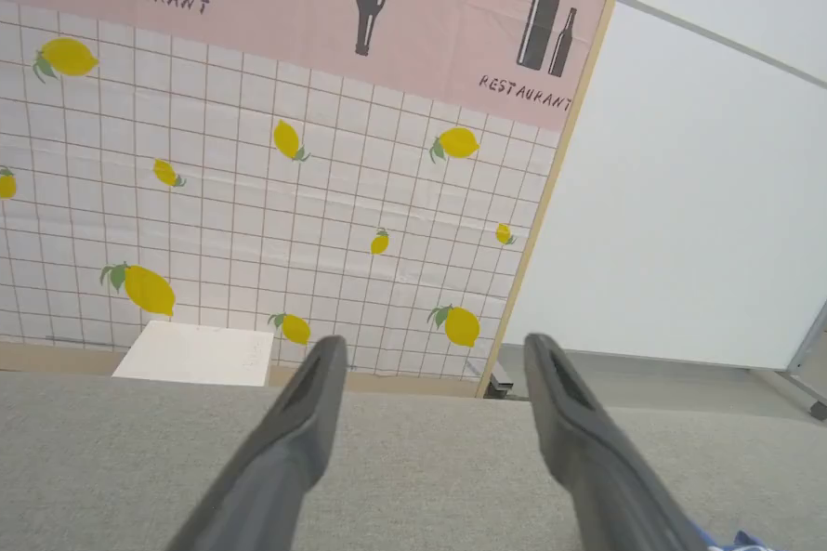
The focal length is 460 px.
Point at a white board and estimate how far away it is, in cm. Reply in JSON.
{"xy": [733, 168], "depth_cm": 100.0}
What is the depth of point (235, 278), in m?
0.754
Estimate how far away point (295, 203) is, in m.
0.716
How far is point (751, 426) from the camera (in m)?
0.507
